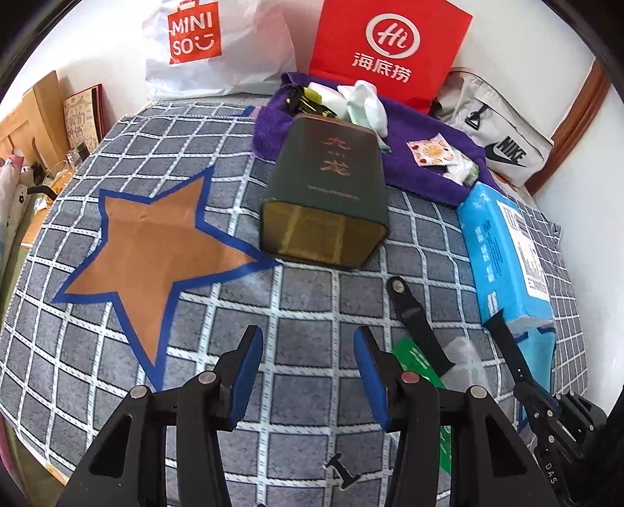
distant one of the point at x=314, y=347, the point at x=501, y=227	point at x=501, y=227
the point at x=385, y=304 ↔ the point at x=351, y=449 distance (centimetres)	11.2
camera range to the point at x=301, y=226 (centimetres)	14.6
distance the point at x=301, y=226 to the point at x=390, y=344 (centimetres)	10.8
the point at x=351, y=449 z-depth (centimetres)	12.5
the point at x=314, y=347 distance from the point at x=281, y=229 (centimetres)	8.0
the point at x=390, y=344 observed depth (centimetres)	16.7
